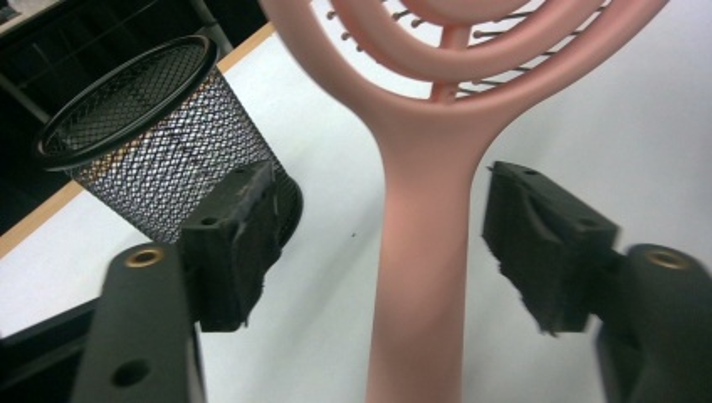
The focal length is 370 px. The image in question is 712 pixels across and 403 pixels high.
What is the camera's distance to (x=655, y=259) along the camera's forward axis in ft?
0.225

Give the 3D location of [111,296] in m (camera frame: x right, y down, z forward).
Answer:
(-0.043, 0.016, 0.063)

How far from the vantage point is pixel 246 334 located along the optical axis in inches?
6.86

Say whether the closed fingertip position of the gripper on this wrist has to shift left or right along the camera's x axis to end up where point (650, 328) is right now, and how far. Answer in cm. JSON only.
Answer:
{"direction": "right", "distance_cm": 3.5}

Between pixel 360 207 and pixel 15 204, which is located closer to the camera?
pixel 360 207

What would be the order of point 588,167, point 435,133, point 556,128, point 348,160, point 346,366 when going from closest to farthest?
point 435,133
point 346,366
point 588,167
point 556,128
point 348,160

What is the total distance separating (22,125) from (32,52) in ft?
0.970

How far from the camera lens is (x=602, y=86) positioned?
206 millimetres

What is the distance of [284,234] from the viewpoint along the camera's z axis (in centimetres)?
20.5

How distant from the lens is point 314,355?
0.156 m

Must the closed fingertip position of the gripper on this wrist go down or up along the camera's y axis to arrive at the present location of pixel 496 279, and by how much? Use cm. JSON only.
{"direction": "down", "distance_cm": 3.0}

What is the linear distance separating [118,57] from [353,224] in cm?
170.5

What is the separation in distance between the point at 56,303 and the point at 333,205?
19.9 centimetres

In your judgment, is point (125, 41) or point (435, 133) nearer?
point (435, 133)

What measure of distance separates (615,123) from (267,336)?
203 millimetres

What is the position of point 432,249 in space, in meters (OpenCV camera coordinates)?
(0.020, 0.012, 0.095)

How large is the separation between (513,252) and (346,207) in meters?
0.125

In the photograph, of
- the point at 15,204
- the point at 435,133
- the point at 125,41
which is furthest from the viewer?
the point at 125,41

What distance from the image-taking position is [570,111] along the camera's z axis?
0.201m

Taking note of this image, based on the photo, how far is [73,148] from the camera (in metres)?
0.162

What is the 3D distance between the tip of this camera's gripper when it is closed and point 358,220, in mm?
88

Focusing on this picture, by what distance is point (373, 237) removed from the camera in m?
0.188

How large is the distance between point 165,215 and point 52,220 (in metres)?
0.236

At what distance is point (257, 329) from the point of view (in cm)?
17.4

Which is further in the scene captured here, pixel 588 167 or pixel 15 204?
pixel 15 204

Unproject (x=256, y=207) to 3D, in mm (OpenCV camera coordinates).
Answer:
(-25, 1, 91)

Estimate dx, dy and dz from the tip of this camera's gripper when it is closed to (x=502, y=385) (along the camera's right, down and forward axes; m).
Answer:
(0.041, 0.062, 0.014)
